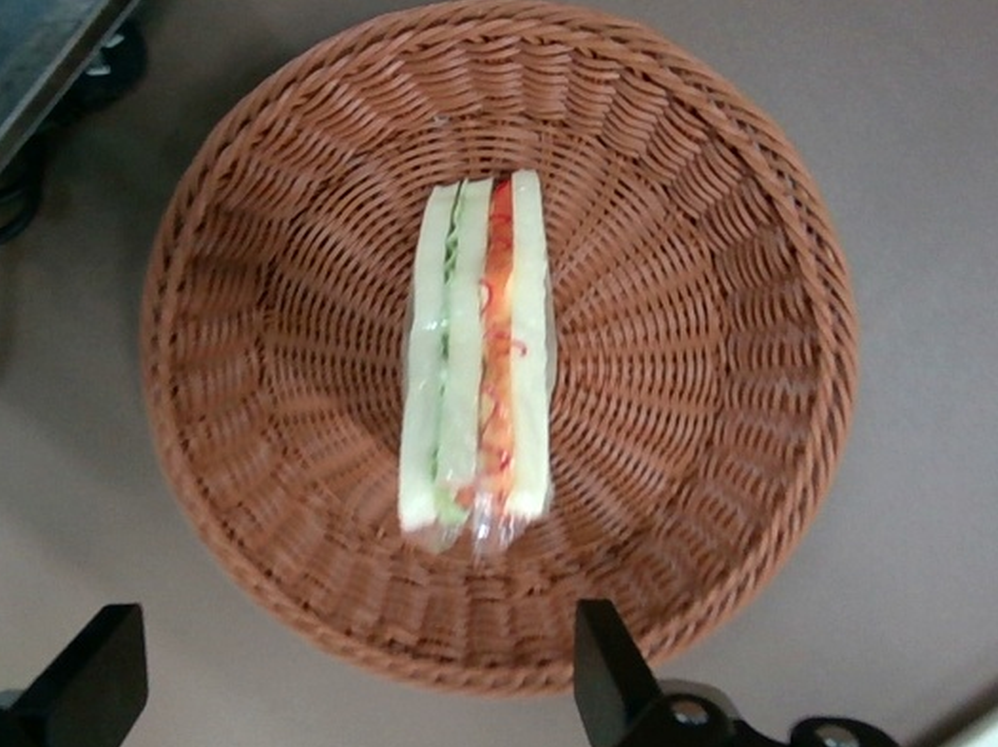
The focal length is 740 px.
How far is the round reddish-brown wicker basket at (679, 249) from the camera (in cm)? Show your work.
Real span: about 28.9 cm
Opposite edges: (158, 449), (835, 241)
Span in pixels = sqrt((835 - 158)^2 + (449 - 241)^2) = 708 px
Distance from the camera = focal length * real span / span in pixels = 740 * 28.9 / 708 = 30.2 cm
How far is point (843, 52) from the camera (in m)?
0.310
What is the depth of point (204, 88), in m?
0.340
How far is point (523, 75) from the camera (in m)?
0.293
